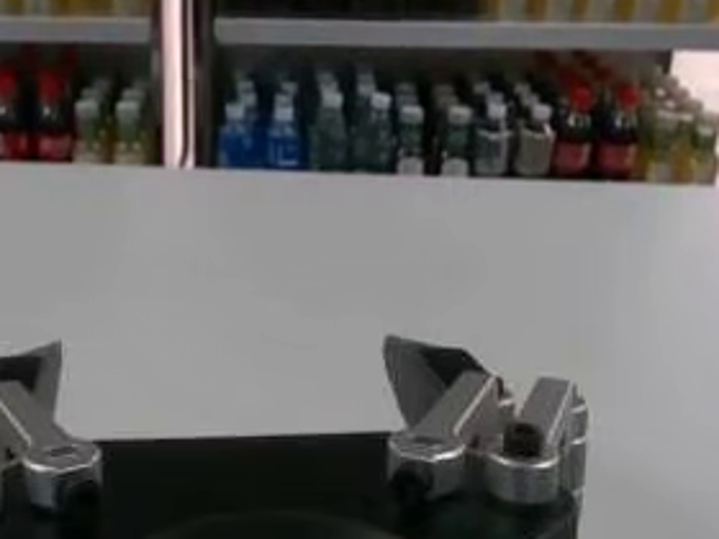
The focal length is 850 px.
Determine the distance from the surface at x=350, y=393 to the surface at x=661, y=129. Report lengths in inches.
48.2 in
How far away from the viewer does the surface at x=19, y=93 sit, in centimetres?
It's roughly 138.3 cm from the lens.
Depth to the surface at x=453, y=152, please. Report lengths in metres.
Roughly 1.464 m.
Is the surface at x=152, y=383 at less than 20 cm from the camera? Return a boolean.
False
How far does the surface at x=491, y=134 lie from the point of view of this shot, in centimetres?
145.3 cm, roughly.
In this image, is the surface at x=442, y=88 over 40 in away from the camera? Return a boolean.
True
